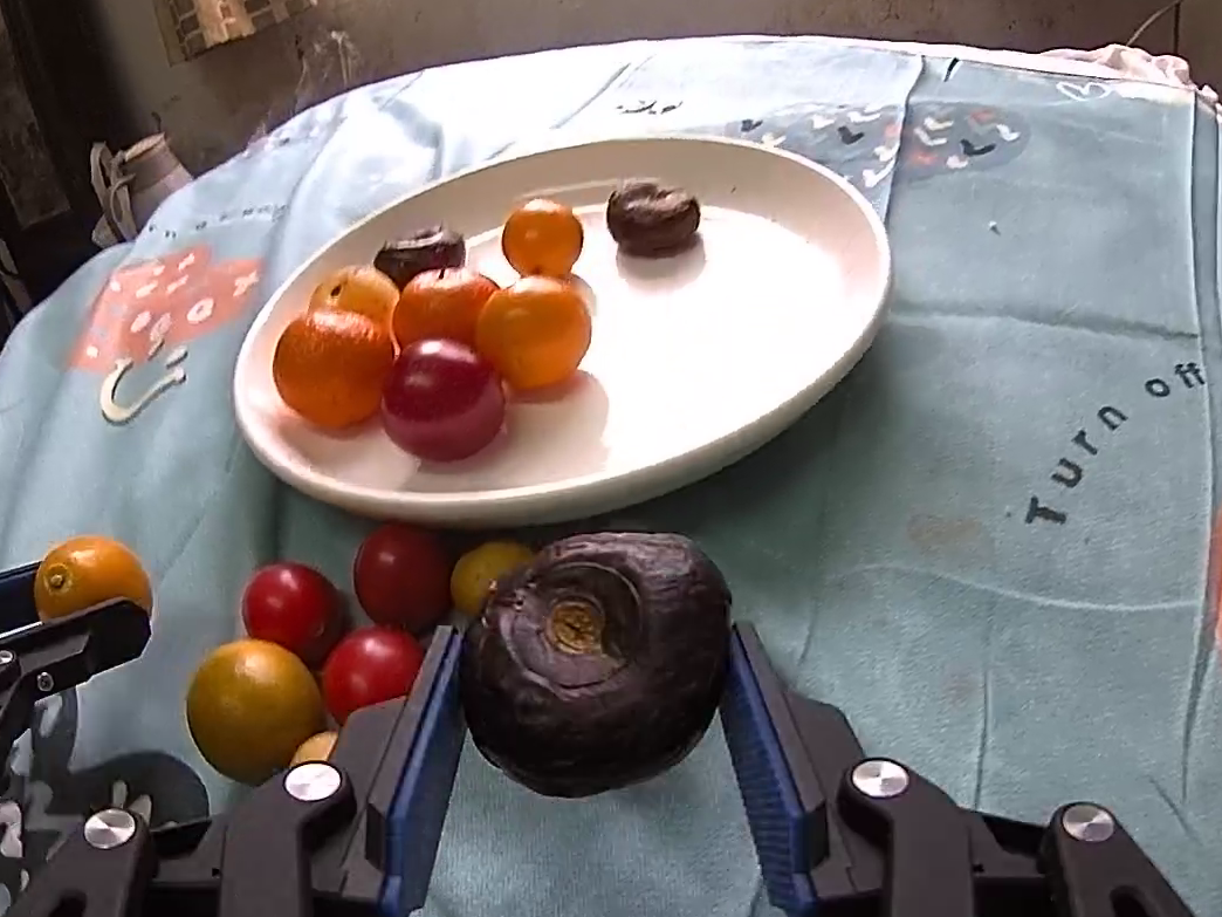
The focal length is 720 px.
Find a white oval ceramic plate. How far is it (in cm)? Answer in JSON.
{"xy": [716, 344], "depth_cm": 25.5}
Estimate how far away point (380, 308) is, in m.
0.273
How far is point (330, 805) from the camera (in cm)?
7.0
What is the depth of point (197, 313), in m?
0.361
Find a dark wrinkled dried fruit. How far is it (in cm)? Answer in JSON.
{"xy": [594, 657], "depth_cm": 10.6}
